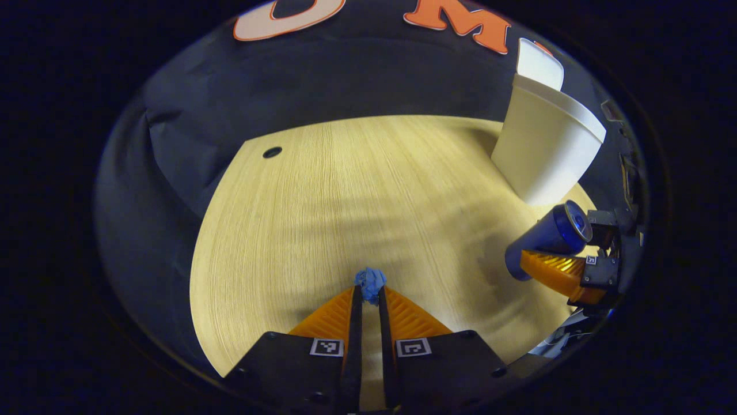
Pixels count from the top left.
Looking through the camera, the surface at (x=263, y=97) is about 31.9 cm away.
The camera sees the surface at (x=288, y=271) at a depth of 19.0 cm.
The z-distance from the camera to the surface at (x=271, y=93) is 31.6 cm.
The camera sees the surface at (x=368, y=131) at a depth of 37.9 cm.
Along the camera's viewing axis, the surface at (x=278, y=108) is 35.6 cm out.
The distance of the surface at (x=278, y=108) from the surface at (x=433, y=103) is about 43.0 cm.
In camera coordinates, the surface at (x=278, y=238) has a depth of 21.7 cm.
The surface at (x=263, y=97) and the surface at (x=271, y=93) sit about 2.3 cm from each other.
